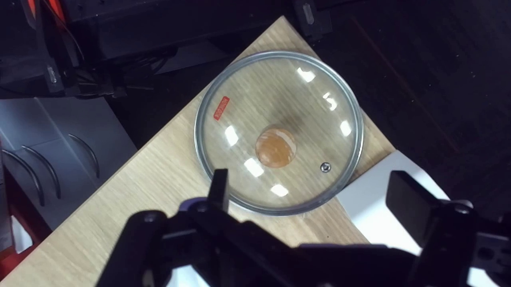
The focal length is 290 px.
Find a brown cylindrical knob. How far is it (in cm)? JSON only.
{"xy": [276, 144], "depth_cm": 25.8}
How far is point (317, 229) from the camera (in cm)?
34.1
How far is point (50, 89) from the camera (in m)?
0.304
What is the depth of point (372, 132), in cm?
31.7
